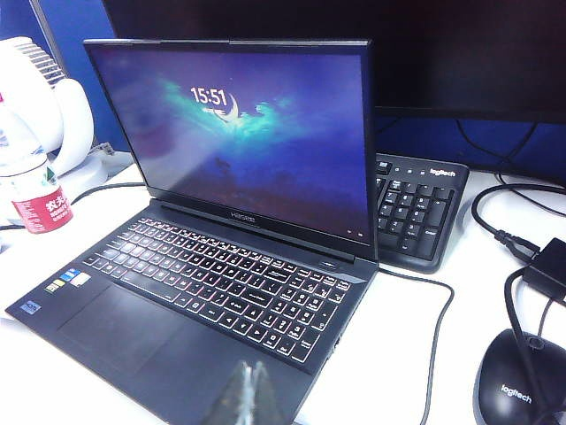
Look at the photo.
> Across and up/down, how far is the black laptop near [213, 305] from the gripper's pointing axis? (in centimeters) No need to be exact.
8 centimeters to the left / 23 centimeters down
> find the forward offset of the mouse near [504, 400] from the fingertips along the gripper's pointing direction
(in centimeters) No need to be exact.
About 12 centimeters
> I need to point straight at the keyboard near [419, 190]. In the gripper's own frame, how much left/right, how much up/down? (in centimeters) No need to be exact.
16 centimeters to the right / 16 centimeters down
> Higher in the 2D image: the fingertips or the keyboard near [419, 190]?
The keyboard near [419, 190]
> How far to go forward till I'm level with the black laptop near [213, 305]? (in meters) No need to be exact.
About 0.25 meters
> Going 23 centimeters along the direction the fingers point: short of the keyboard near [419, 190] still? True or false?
True
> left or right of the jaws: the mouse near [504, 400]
Right
